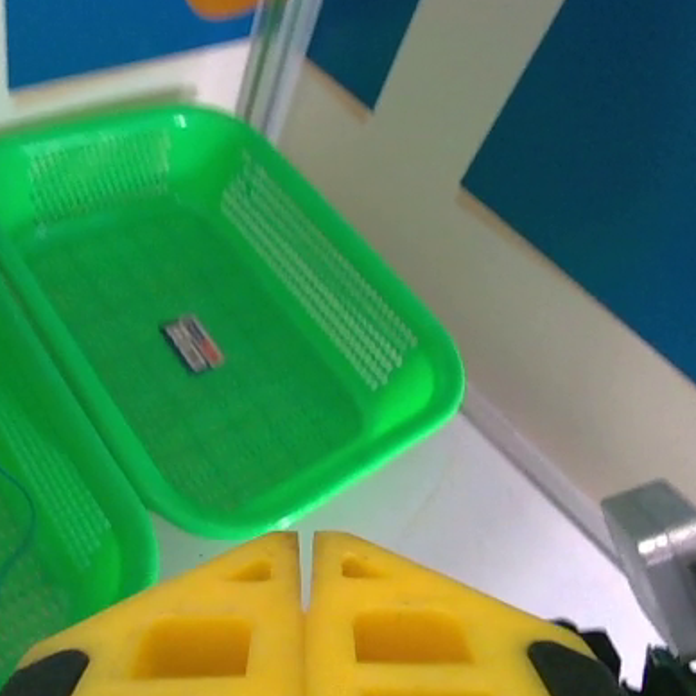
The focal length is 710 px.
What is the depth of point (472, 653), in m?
0.065
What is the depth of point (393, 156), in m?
0.674
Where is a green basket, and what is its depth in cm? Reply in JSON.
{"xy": [135, 221], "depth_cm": 66.0}
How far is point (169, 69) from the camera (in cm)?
64.7
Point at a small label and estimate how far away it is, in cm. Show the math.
Location: (185, 336)
Opposite edges: (175, 320), (210, 368)
Apparent size = √((210 − 175)² + (368 − 320)²) = 59 px
Real size ≈ 5.2 cm
Depth = focal length × real size / apparent size = 710 × 5.2 / 59 = 62.6 cm
